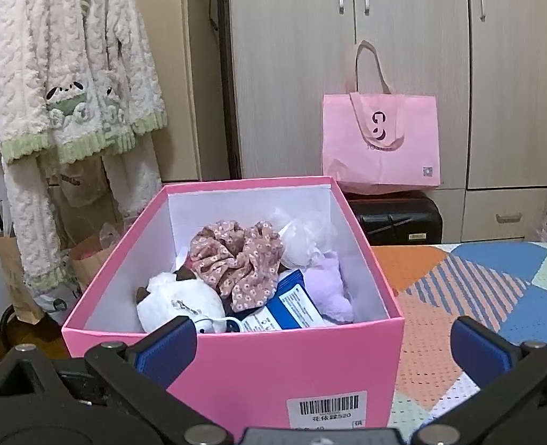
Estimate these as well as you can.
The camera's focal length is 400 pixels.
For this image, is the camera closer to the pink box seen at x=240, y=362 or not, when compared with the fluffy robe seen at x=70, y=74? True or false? True
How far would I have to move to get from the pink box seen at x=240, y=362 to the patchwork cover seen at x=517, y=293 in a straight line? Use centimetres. 34.3 centimetres
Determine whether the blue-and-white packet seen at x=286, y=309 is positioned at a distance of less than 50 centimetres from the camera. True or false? True
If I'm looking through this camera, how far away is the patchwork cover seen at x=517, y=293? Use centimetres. 38.4 centimetres
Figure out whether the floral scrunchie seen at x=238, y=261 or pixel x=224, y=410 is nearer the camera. Pixel x=224, y=410
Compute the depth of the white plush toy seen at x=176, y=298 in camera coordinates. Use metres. 0.320 metres
